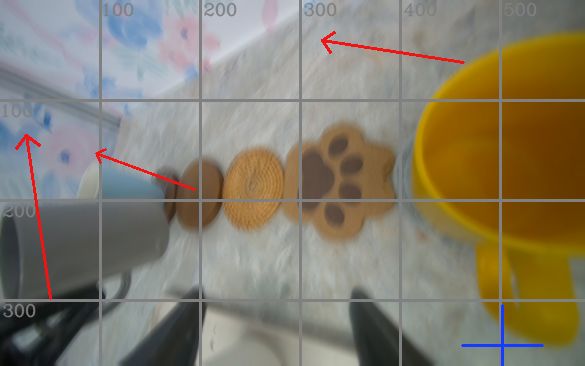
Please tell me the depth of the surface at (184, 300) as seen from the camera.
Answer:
Its depth is about 8.4 cm.
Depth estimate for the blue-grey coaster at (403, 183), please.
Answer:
It's 18.5 cm away.
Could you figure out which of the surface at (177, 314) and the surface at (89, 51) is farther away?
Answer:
The surface at (89, 51) is more distant.
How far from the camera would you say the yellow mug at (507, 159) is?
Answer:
The yellow mug at (507, 159) sits about 15.1 cm away.
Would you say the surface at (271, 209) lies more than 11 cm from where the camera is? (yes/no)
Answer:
Yes.
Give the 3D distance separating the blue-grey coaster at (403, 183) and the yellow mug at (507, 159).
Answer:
6.6 cm
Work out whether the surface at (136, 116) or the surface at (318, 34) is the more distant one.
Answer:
I'd go with the surface at (136, 116).
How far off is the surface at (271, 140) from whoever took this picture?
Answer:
Estimated at 28.8 cm.
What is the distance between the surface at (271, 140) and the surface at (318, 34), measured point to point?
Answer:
About 15.1 cm, straight-line.
